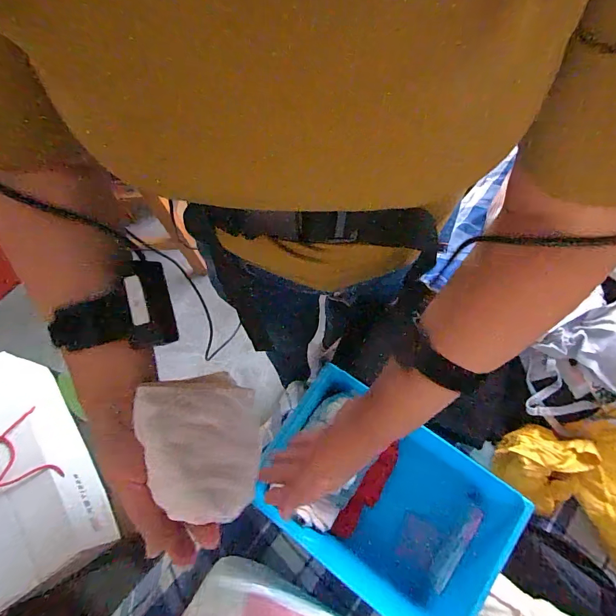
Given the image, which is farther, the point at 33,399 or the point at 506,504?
the point at 33,399

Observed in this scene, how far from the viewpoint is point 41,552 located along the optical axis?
0.656m

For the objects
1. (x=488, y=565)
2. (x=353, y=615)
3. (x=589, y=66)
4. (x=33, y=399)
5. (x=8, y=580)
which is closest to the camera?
(x=589, y=66)

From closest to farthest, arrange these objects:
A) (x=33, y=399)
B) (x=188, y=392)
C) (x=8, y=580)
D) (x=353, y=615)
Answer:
1. (x=188, y=392)
2. (x=353, y=615)
3. (x=8, y=580)
4. (x=33, y=399)

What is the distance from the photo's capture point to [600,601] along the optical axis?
451 millimetres

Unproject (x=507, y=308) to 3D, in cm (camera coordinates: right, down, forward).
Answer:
(14.6, 0.0, 27.5)

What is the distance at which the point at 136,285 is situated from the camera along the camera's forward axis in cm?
29.1

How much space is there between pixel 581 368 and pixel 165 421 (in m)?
0.533

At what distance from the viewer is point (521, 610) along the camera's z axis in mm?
435

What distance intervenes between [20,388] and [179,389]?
26.94 inches

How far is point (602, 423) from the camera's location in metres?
0.527

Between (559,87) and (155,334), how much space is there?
0.325 m

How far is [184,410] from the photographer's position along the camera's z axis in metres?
0.293

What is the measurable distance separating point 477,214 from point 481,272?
0.149 feet

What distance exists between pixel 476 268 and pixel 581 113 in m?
0.114

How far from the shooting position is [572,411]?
0.530 meters

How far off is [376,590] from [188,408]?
13.13 inches

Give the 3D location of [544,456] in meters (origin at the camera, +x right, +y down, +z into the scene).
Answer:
(0.312, 0.196, 0.499)

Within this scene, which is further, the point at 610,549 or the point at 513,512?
the point at 610,549

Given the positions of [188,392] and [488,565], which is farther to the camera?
[488,565]

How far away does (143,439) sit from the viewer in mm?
280

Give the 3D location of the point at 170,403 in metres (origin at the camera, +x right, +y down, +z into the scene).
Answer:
(-0.106, 0.073, 0.290)

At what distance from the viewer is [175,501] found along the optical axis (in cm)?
26.1
